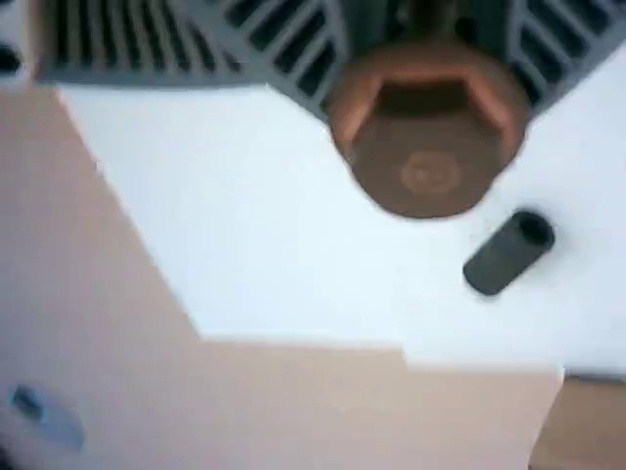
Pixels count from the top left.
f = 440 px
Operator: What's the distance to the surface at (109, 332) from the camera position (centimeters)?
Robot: 25.5 centimeters.
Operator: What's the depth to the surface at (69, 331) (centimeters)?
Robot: 24.8 centimeters.
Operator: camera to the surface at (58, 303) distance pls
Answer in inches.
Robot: 10.0 inches.
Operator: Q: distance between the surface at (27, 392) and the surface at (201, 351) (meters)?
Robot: 0.088 meters.
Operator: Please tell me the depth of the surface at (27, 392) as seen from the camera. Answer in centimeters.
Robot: 22.0 centimeters.
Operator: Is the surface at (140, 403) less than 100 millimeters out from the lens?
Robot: No.
